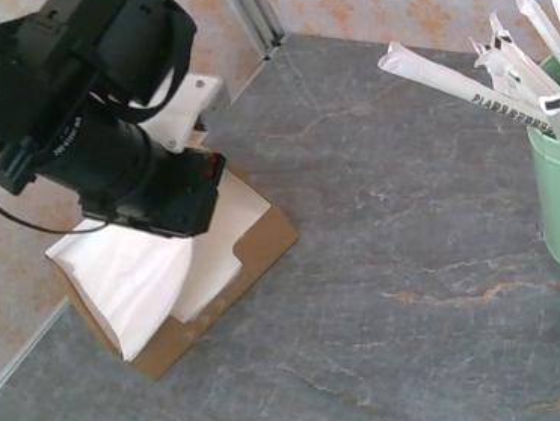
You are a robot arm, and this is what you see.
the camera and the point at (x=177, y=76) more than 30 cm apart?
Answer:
Yes.
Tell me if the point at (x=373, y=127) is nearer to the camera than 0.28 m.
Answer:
No.
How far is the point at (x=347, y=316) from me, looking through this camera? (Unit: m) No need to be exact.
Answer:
0.53 m.
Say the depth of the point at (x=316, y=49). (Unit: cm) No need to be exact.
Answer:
82 cm.
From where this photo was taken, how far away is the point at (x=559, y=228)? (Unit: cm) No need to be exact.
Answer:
43 cm.
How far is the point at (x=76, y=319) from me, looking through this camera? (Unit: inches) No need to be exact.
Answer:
27 in.
